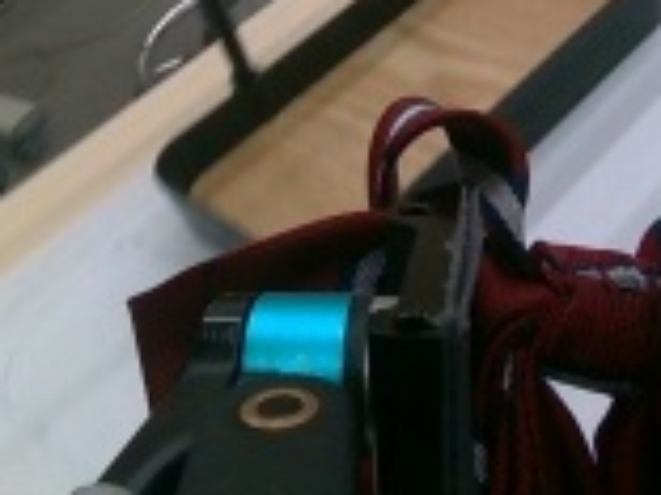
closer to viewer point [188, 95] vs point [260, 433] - Point [260, 433]
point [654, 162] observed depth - 307 mm
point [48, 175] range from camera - 413 mm
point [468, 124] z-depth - 136 mm
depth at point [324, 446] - 67 mm
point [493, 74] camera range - 352 mm
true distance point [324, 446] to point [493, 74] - 303 mm
